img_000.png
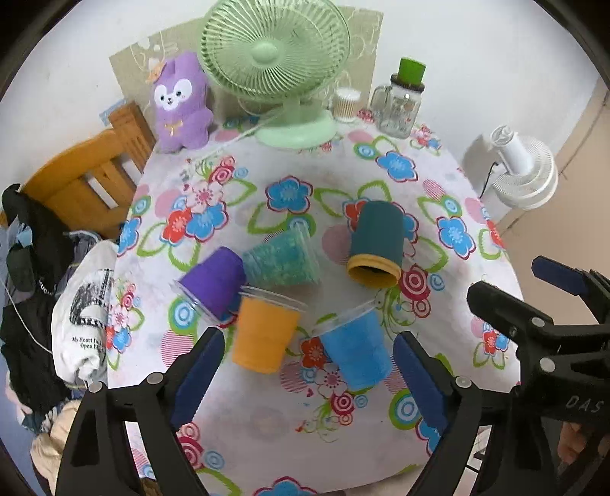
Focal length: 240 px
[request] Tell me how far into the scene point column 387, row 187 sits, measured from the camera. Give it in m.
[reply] 0.375
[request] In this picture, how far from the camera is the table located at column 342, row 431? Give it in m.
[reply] 0.224
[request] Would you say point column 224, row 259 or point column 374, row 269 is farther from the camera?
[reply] point column 374, row 269
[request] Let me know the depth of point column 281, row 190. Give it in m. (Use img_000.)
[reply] 0.368
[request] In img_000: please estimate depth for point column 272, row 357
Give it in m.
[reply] 0.222
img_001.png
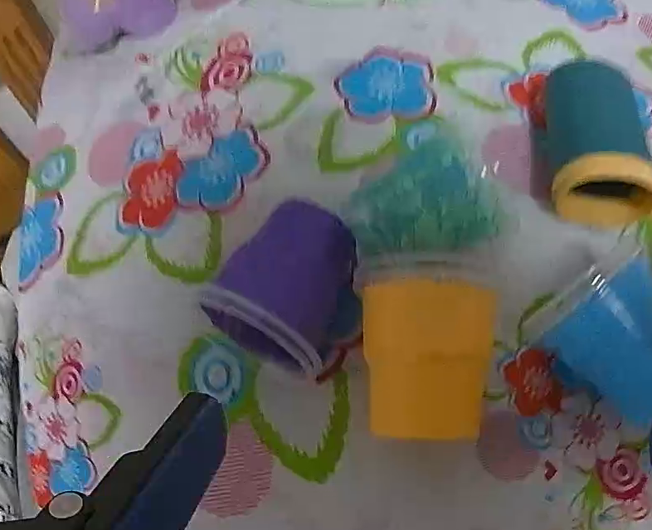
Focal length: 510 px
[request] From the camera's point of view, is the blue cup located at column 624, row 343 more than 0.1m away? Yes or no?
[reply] yes
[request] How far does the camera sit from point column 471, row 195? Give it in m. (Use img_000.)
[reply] 0.382
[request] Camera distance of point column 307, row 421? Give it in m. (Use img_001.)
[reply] 0.271
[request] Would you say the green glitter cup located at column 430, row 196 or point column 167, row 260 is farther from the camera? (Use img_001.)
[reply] point column 167, row 260
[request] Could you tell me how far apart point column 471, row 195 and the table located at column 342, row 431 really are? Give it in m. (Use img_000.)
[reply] 0.480
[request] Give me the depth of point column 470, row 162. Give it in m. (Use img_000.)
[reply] 0.700
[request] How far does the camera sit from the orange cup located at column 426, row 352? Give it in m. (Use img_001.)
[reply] 0.218
